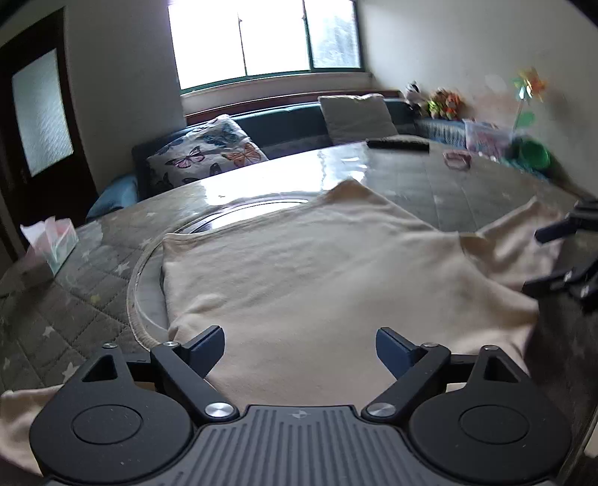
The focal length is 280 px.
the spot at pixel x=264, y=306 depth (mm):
229
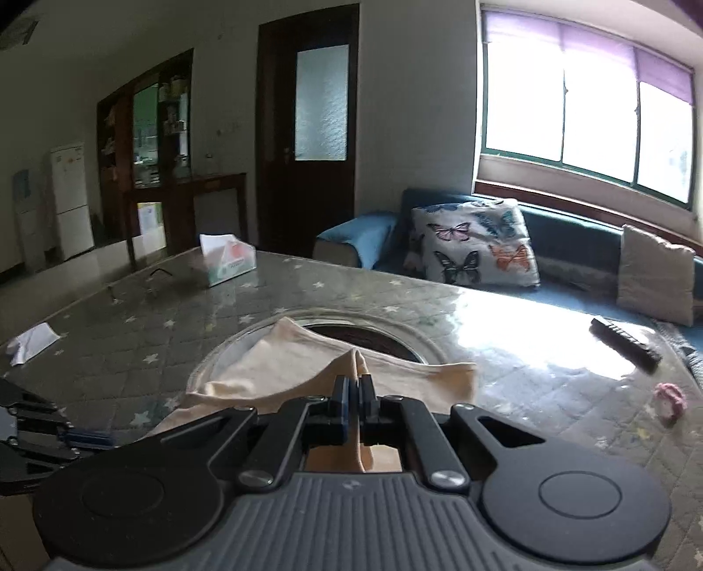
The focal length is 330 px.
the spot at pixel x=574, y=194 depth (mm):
1988
